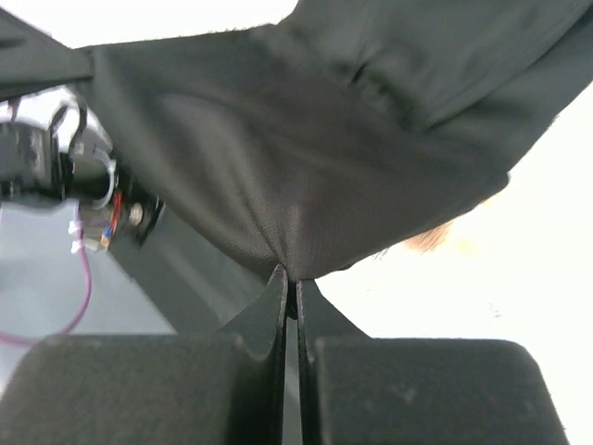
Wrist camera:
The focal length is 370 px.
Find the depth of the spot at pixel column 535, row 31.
22.2 centimeters
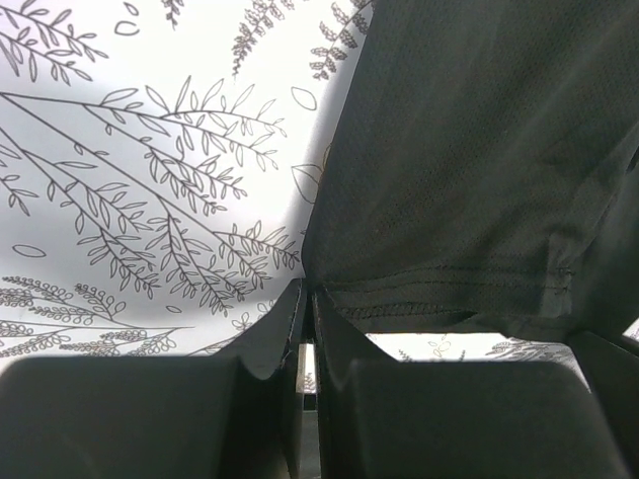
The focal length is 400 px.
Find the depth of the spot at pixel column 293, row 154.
11.9 centimeters
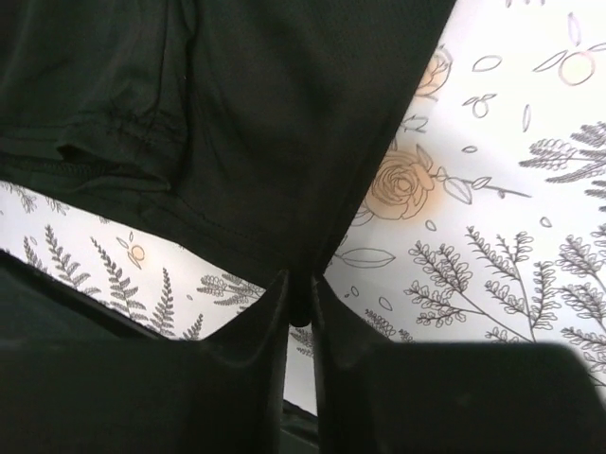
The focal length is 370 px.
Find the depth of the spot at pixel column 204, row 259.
16.7 centimeters
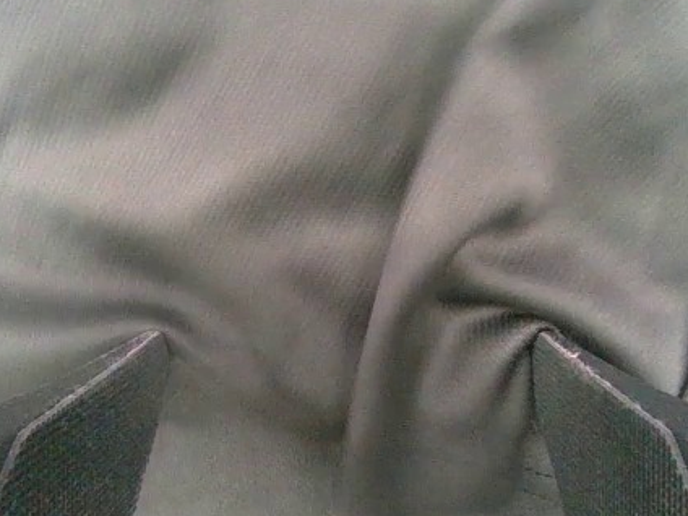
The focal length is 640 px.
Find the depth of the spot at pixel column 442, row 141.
13.7 centimeters
